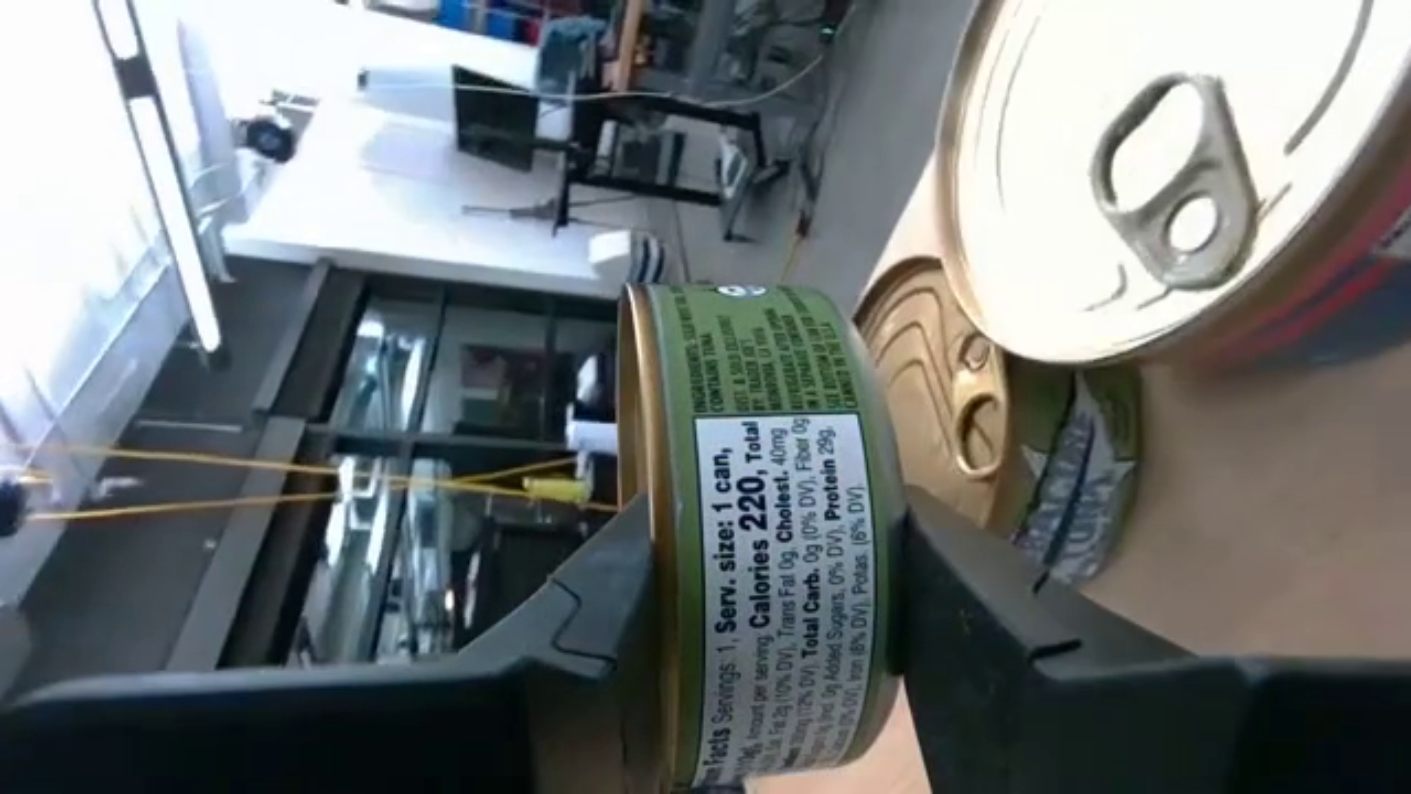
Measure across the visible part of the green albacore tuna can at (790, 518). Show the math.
Physical size ≈ 3.3 cm
Edges: (653, 539), (902, 502)
Size in pixels = √((902 − 653)² + (539 − 502)²) = 252 px
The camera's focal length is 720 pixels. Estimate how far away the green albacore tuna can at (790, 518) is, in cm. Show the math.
Distance = focal length × physical size / size in pixels = 720 × 3.3 / 252 = 9.4 cm
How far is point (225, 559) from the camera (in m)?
3.237
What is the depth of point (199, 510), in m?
3.323
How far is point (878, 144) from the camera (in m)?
2.407
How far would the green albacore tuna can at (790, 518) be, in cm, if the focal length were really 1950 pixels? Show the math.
Distance = focal length × physical size / size in pixels = 1950 × 3.3 / 252 = 25.5 cm
